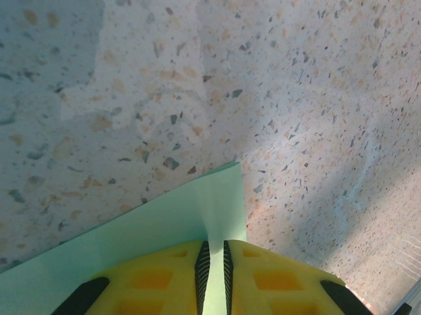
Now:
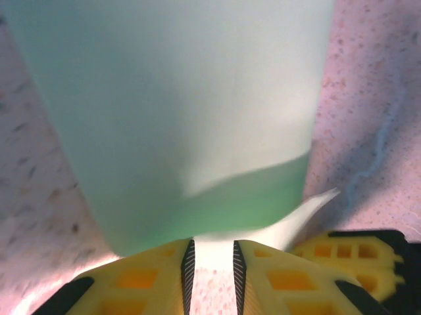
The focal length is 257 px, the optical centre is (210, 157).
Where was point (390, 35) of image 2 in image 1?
[319, 208]
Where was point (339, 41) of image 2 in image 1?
[270, 241]
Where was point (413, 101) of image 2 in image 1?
[359, 223]
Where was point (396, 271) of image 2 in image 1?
out of view
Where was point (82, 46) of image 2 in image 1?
out of view
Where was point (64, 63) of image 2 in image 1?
out of view
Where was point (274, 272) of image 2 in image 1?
on the gripper
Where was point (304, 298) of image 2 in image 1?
on the gripper
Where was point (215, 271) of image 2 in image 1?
out of view
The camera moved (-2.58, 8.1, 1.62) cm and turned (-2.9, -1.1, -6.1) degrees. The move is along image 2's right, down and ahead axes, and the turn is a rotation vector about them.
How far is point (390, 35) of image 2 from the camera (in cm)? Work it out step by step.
Match in image 1: (319, 208)
Lens distortion: small
Without the rotation = (319, 208) rotated by (2.9, 1.1, 6.1) degrees = (318, 206)
Parallax in y = 206 - 35 = 171 px
Pixels from centre = 206 - 157 = 49 px
Depth = (focal length × move down - pixels from centre × move ahead) / parallax = (257 × 8.1 - 49 × 1.62) / 171 = (2081.7 - 79.38) / 171 = 2002.32 / 171 = 11.7 cm
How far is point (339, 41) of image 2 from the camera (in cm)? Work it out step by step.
Match in image 1: (270, 241)
Lens distortion: small
Without the rotation = (270, 241) rotated by (2.9, 1.1, 6.1) degrees = (266, 233)
Parallax in y = 233 - 41 = 192 px
Pixels from centre = 233 - 157 = 76 px
Depth = (focal length × move down - pixels from centre × move ahead) / parallax = (257 × 8.1 - 76 × 1.62) / 192 = (2081.7 - 123.12) / 192 = 1958.58 / 192 = 10.2 cm
